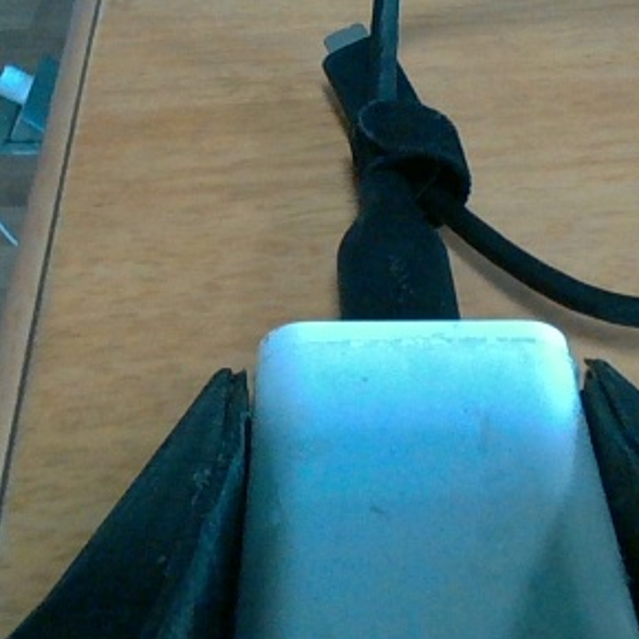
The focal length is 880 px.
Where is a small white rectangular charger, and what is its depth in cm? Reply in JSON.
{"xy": [417, 576], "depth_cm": 7.9}
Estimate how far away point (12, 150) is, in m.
0.960
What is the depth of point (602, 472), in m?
0.086
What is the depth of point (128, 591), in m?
0.067
